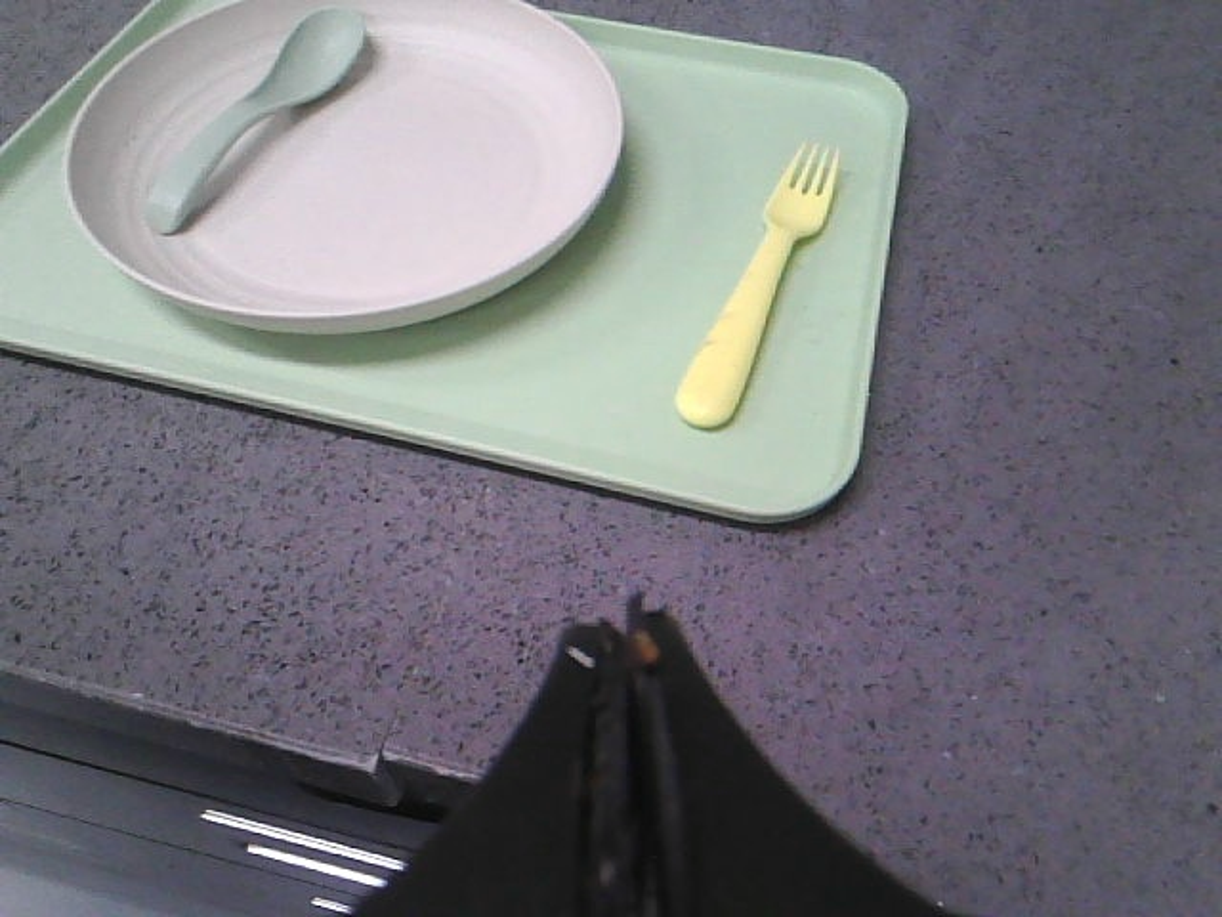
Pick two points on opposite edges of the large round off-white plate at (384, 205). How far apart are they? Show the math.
Physical size ≈ 21.7 cm
Edges: (67, 166), (613, 166)
Apparent size = 613 − 67 = 546 px
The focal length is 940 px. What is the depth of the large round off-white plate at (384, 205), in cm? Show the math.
Distance = focal length × physical size / apparent size = 940 × 21.7 / 546 = 37.4 cm
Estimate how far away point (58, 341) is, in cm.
35.8
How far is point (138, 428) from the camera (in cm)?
33.8
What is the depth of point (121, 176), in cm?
39.0
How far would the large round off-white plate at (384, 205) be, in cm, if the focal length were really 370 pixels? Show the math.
Distance = focal length × physical size / apparent size = 370 × 21.7 / 546 = 14.7 cm
